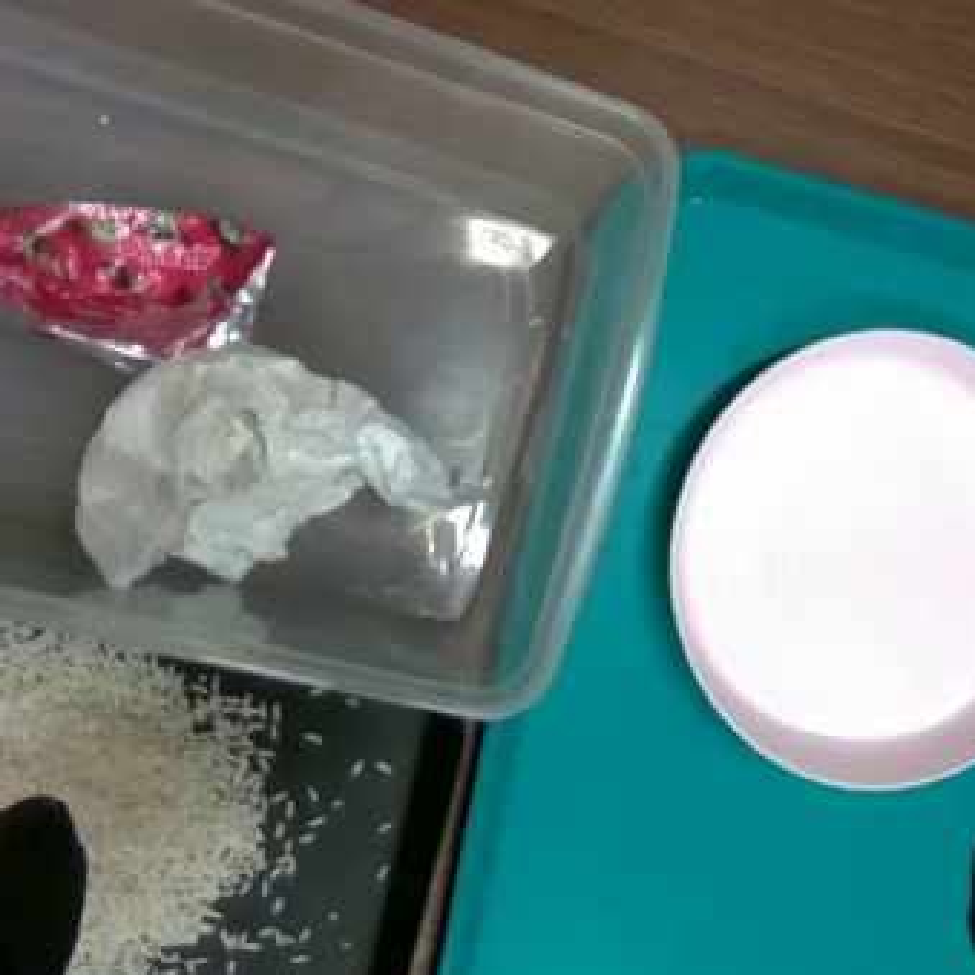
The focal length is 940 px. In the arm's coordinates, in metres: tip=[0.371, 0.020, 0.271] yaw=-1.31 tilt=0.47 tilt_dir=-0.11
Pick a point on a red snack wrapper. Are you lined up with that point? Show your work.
Red snack wrapper: at (136, 283)
Where the gripper would land: (402, 593)
Error right in the image ≈ -0.094 m
Error up in the image ≈ 0.112 m
Image right, in the arm's axes = (cos(yaw), sin(yaw)) = (cos(-1.31), sin(-1.31)) = (0.258, -0.966)
Image up, in the arm's axes = (-sin(yaw), cos(yaw)) = (0.966, 0.258)
Move = error right × image right + error up × image up = -0.094 × (0.258, -0.966) + 0.112 × (0.966, 0.258) = (0.084, 0.120) m
Goal = tip + move = (0.371, 0.020) + (0.084, 0.120) = (0.455, 0.140) m
Distance to move = √(0.084² + 0.120²) = 0.146 m
Lined up (within 0.02 m)? 0.146 ≥ 0.02, so no
